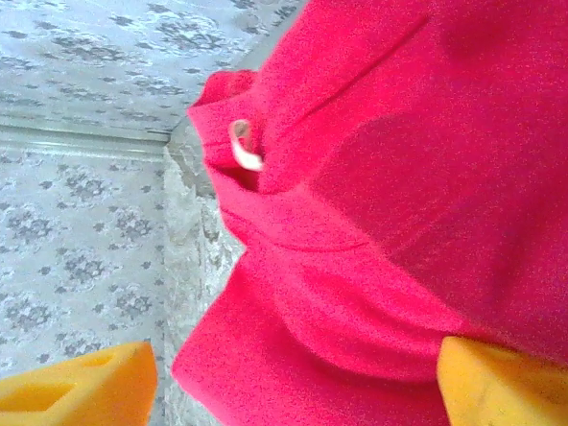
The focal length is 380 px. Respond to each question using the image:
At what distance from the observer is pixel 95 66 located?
0.330 meters

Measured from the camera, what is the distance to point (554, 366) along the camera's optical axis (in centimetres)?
7.1

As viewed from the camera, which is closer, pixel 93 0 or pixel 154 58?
pixel 93 0

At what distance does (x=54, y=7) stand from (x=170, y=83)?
0.433 ft

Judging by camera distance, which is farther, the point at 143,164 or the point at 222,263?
the point at 143,164

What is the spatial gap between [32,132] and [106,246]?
6.91 inches

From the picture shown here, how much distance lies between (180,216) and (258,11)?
24.8 cm

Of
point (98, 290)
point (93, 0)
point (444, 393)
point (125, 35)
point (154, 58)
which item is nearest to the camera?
point (444, 393)

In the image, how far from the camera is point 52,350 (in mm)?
507

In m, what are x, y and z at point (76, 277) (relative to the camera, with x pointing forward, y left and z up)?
(0.525, 0.289, -0.090)

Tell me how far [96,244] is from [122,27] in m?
0.359

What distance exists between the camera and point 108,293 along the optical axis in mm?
544

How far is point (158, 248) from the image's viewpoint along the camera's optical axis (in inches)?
22.90

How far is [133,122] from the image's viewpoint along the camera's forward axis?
498 mm

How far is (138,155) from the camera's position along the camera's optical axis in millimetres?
569

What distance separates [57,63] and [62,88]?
2.39 inches

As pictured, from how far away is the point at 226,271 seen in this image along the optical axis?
0.987 ft

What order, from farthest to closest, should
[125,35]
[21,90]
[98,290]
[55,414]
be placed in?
1. [98,290]
2. [21,90]
3. [125,35]
4. [55,414]

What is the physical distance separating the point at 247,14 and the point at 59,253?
431 mm

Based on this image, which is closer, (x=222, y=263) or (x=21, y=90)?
(x=222, y=263)

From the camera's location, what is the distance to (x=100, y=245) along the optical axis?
542 mm

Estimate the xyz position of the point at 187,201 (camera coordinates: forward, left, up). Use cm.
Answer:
(40.3, 10.3, 1.2)

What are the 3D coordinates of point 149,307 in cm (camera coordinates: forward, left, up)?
(57.0, 20.4, -14.3)
